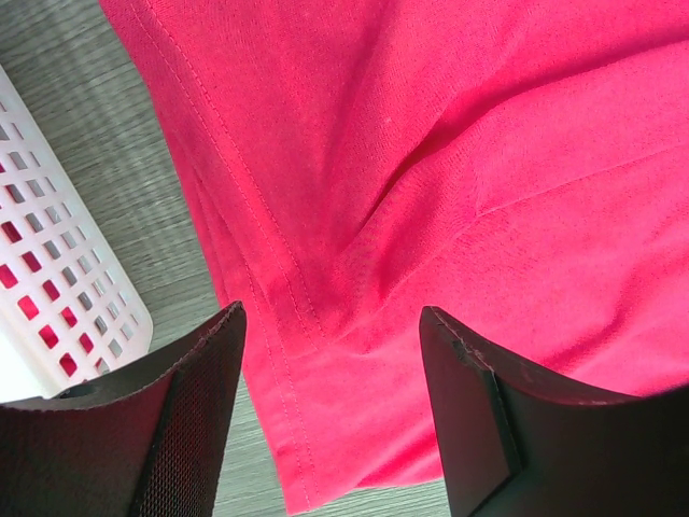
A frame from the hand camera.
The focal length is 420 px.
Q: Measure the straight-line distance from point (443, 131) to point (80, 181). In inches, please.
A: Around 6.2 inches
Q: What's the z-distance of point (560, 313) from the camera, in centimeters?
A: Around 19.4 centimeters
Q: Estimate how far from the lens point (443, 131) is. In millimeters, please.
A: Around 165 millimeters
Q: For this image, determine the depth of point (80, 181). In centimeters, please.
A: Around 18.5 centimeters
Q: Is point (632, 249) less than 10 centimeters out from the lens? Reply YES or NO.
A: NO
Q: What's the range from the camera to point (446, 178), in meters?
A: Around 0.159 meters
